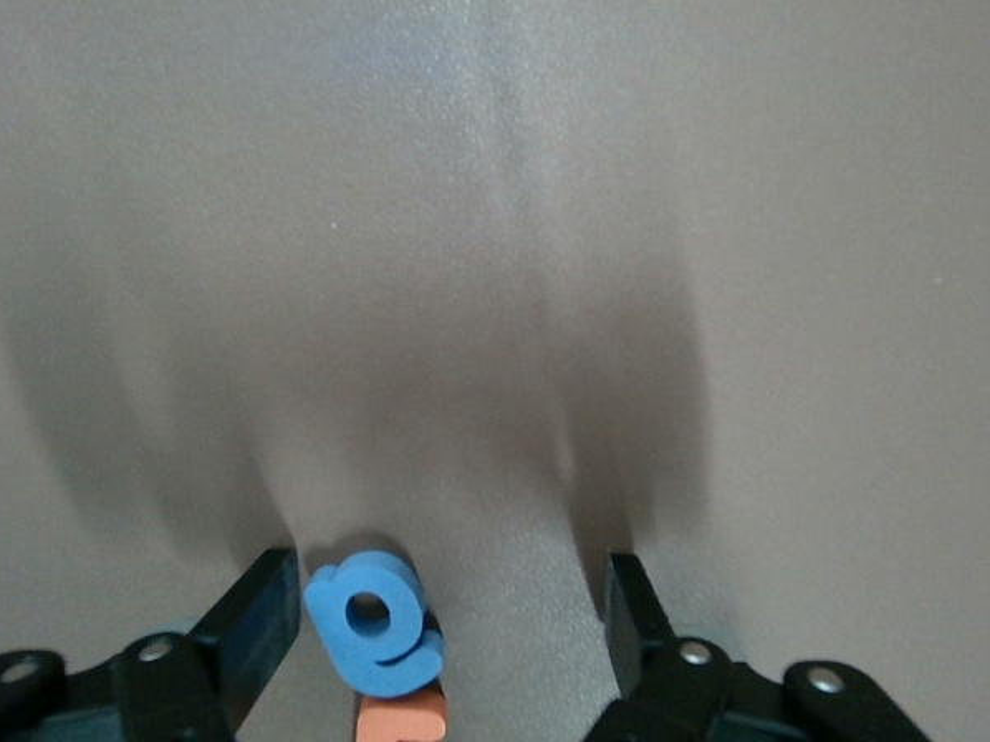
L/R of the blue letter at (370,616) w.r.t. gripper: left
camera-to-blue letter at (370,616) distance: 150 mm
